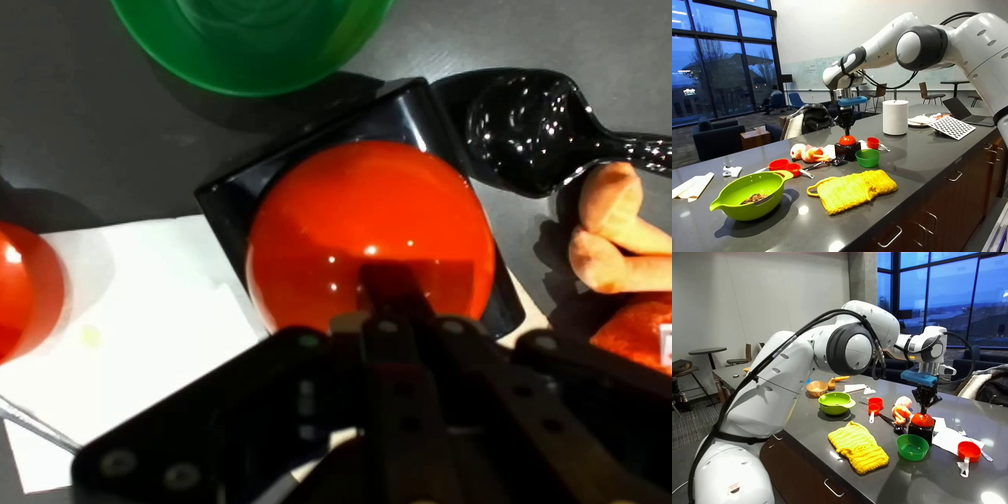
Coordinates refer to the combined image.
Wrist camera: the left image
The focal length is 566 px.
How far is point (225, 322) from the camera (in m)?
0.304
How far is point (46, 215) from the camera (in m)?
0.293
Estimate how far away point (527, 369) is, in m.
0.105
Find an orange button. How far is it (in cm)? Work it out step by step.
Pixel: (361, 215)
Edge pixels: (247, 244), (488, 224)
Size in the image = sqrt((488 - 247)^2 + (244 - 224)^2) = 242 px
Actual size: about 8.2 cm
Depth = focal length * actual size / size in the image = 566 * 8.2 / 242 = 19.2 cm
